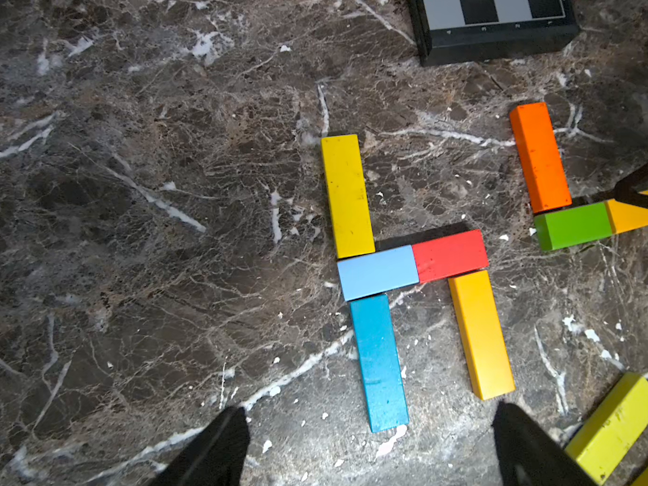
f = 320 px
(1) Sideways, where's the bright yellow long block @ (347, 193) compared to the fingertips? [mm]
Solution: Around 15mm left.
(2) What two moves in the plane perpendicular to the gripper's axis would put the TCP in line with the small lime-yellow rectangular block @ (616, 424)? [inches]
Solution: The alignment correction needed for the small lime-yellow rectangular block @ (616, 424) in the gripper's frame is 8in right and 6in down.
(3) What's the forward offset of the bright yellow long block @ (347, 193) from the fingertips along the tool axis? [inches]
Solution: I'd say 7in.
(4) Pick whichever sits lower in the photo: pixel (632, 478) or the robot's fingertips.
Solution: In the photo, pixel (632, 478) appears lower than the robot's fingertips.
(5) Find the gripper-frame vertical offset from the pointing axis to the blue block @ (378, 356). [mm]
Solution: In gripper coordinates, the vertical correction needed to align with the blue block @ (378, 356) is 91mm down.
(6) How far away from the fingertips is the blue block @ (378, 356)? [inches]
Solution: The fingertips are 6in from the blue block @ (378, 356).
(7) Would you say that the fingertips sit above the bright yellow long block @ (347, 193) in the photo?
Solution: No.
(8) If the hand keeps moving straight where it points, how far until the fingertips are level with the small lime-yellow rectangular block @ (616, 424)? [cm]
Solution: 10cm along the approach axis.
